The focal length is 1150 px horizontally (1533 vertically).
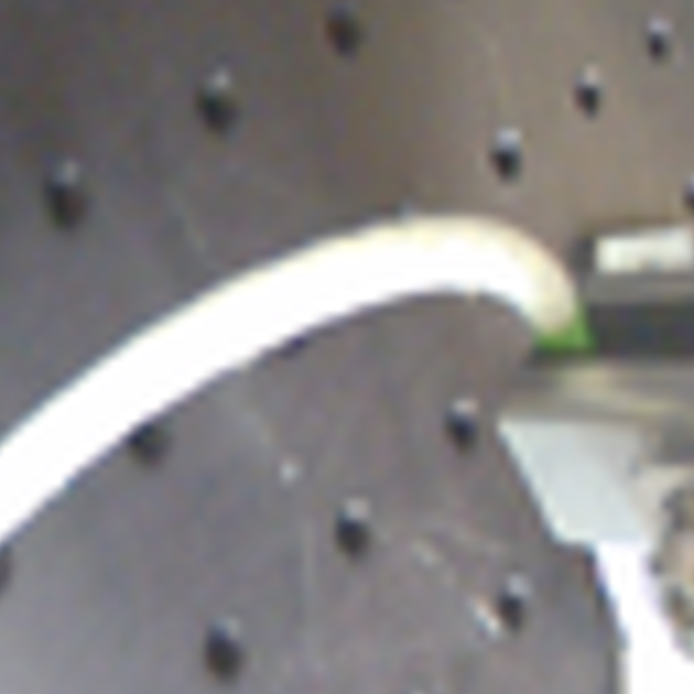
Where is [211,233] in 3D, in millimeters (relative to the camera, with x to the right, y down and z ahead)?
(-18, -11, 149)

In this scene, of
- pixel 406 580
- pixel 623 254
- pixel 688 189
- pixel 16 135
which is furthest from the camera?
pixel 688 189

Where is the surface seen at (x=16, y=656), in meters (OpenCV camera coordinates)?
(-0.039, 0.027, 0.130)

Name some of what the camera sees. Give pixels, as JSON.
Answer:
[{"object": "cable", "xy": [92, 406]}]

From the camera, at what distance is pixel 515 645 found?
181 mm

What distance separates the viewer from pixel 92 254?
0.138 m

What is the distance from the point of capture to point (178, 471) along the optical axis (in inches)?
5.68

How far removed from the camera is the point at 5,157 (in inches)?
5.18

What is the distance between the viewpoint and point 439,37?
0.576ft

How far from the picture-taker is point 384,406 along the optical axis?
0.544 ft

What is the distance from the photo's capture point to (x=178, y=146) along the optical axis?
14.7 cm

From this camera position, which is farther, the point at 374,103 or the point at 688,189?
the point at 688,189

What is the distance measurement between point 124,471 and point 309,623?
1.27 inches

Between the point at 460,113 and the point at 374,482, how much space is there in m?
0.046

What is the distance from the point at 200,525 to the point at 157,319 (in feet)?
0.067

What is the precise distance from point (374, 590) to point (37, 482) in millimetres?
65

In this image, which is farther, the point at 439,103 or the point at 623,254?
the point at 623,254

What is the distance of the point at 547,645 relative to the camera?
18.6 cm
